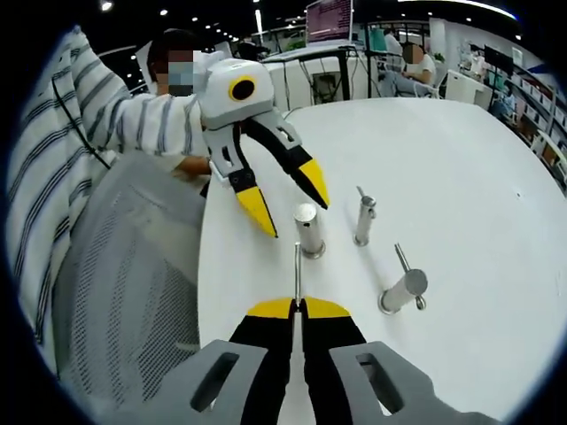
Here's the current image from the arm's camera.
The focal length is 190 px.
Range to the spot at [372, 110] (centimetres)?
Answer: 40.7 cm
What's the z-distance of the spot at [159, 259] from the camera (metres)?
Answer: 0.195 m
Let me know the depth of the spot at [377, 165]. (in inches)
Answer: 10.6 in
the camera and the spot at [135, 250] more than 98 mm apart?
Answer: yes
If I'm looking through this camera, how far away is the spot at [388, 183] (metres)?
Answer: 0.241 m
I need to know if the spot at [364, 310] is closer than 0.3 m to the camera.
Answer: yes
